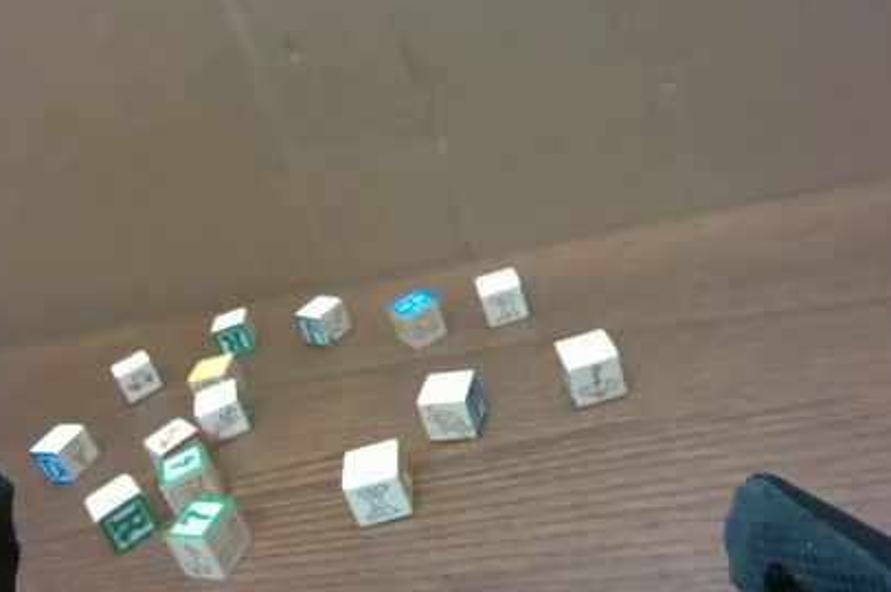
Question: Hauling the separate green-topped cube at (187, 470) over to the whitish cube at (378, 483), which side of the separate green-topped cube at (187, 470) is the leading side, left or right?
Answer: Right

Question: If the gripper was sweeping leftward in the camera view to line up with the separate green-topped cube at (187, 470) and stopped now, which describes its error, overshot or stopped short?
Answer: Stopped short

Question: Reading the photo left to right like a line of English text, do you come to the green-bordered cube at (207, 536) before or after the photo's centre?
Answer: Before

Question: If a cover slid in from the right edge of the image, would the whitish cube at (378, 483) be hidden after or before the green-bordered cube at (207, 536)?
Answer: Before

